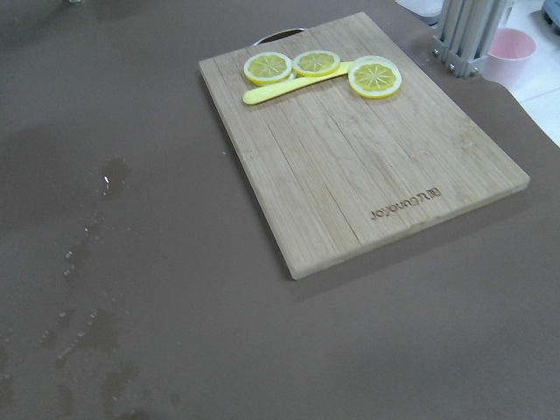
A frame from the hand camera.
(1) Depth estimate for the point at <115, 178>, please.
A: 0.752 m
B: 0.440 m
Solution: B
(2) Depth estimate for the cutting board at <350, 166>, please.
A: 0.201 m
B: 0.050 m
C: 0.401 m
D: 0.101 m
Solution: C
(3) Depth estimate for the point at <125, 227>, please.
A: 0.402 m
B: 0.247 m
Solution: A
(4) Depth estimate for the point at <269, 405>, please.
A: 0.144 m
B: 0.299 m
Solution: B
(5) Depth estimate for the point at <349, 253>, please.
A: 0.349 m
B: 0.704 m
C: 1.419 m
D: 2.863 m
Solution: A
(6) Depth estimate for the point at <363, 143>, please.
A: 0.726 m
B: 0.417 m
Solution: B
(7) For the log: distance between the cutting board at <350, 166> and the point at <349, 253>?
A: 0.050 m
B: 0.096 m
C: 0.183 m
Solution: B
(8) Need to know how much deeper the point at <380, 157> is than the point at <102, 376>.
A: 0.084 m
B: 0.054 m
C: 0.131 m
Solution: A
